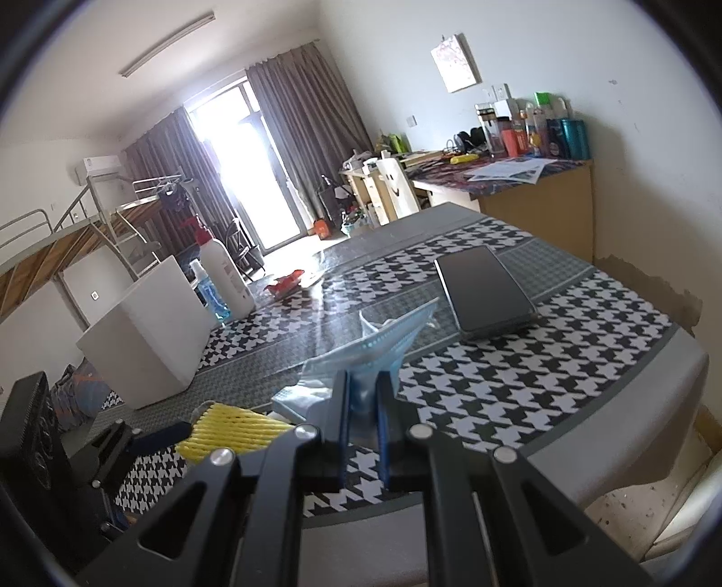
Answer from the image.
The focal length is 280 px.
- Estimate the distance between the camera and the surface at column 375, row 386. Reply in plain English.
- From the lens, the surface at column 375, row 386 is about 0.11 metres away.
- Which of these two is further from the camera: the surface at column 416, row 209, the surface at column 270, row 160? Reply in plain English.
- Of the surface at column 416, row 209 and the surface at column 270, row 160, the camera is farther from the surface at column 270, row 160.
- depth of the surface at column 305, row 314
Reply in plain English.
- Relative to the camera, the surface at column 305, row 314 sits at a depth of 0.38 metres.
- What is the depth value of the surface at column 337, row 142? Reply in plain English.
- The camera is separated from the surface at column 337, row 142 by 3.29 metres.
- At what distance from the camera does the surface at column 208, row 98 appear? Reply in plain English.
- The surface at column 208, row 98 is at a depth of 2.64 metres.
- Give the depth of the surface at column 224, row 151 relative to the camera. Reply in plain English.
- The camera sees the surface at column 224, row 151 at a depth of 3.14 metres.
